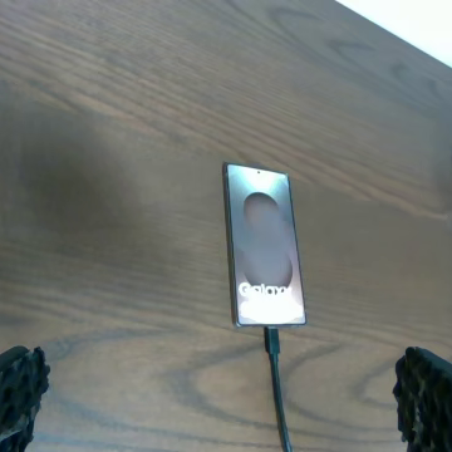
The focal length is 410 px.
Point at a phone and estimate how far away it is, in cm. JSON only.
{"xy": [259, 209], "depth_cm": 41.2}
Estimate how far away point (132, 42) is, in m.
0.409
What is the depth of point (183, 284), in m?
0.351
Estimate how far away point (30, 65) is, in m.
0.346
